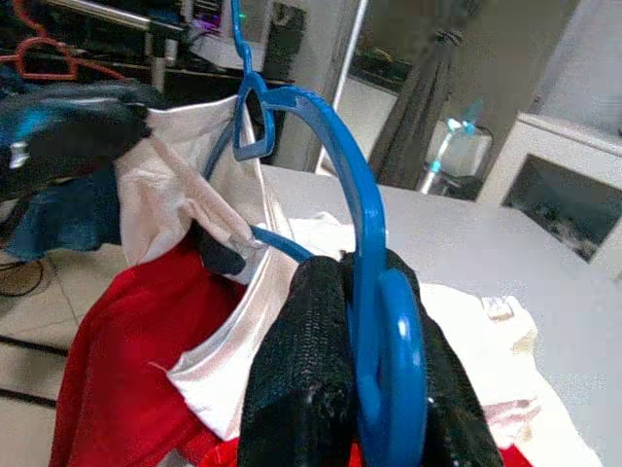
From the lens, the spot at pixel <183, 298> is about 27.5 centimeters away.
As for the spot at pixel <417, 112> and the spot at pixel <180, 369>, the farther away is the spot at pixel <417, 112>.
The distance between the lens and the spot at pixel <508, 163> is 100.8 centimeters.
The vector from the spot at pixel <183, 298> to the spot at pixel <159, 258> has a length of 3.2 centimeters.
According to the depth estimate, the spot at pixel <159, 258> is 26.9 centimeters from the camera.
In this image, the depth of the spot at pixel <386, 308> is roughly 6.0 centimeters.
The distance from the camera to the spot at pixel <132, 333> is 25.9 centimeters.
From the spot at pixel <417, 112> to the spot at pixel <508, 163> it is 47.9 centimeters.
